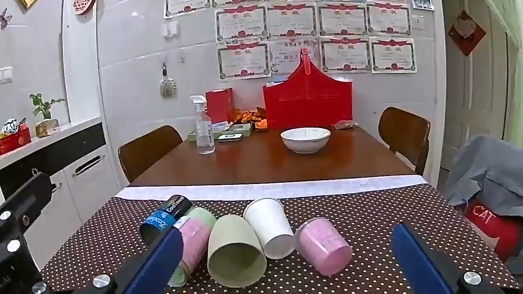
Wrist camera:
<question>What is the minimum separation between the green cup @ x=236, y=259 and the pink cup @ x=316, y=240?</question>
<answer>Roughly 4.9 centimetres.</answer>
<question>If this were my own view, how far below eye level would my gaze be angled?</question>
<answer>Roughly 17 deg.</answer>
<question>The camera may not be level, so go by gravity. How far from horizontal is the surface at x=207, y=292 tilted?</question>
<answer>Roughly 0 deg.</answer>
